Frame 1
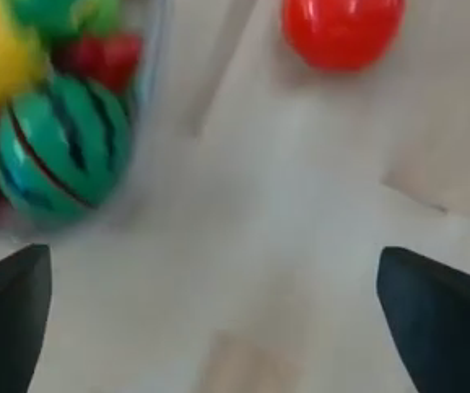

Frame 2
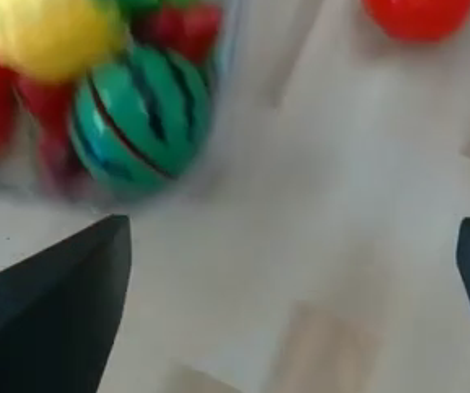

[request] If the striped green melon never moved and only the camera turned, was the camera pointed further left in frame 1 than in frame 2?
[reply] no
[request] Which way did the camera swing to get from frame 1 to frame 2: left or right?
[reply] left
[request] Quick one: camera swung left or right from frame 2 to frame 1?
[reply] right
